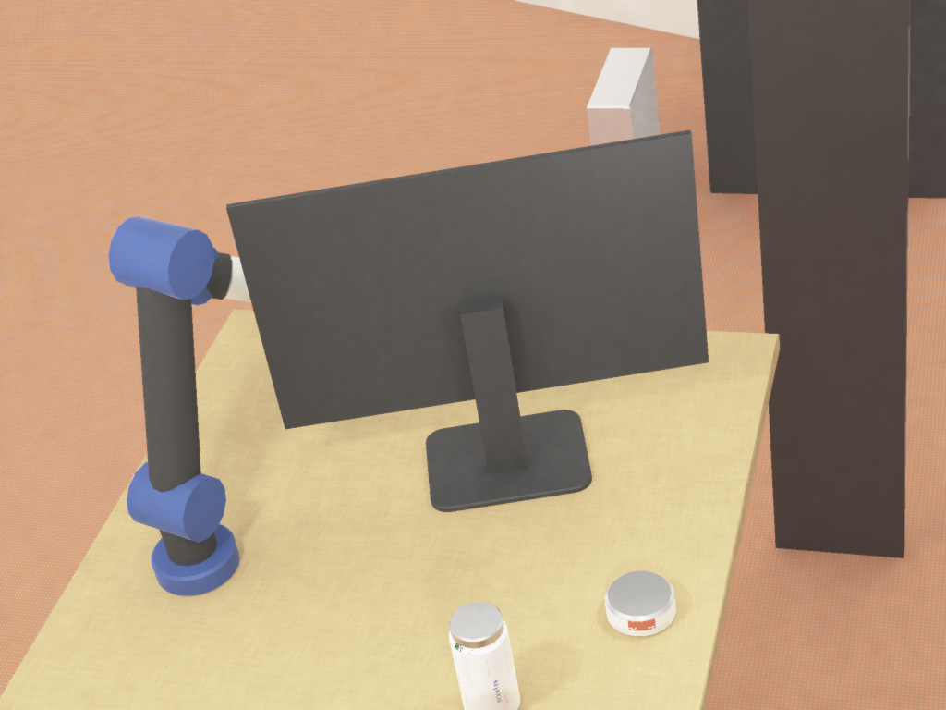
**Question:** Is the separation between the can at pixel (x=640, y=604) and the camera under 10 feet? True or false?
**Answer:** true

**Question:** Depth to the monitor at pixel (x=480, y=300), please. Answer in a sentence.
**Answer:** The depth is 7.4 feet.

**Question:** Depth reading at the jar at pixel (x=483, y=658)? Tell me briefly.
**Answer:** Looks like 6.5 feet.

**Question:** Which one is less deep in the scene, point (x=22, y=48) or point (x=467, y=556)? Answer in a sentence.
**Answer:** Point (x=467, y=556) is the nearer one.

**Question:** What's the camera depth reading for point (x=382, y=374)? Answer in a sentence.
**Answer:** It's 7.6 feet away.

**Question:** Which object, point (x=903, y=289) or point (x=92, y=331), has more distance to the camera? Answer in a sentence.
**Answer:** The farther one is point (x=92, y=331).

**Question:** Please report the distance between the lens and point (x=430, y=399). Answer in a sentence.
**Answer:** It's about 7.7 feet away.

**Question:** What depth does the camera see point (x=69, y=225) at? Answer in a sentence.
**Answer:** That's 16.2 feet.

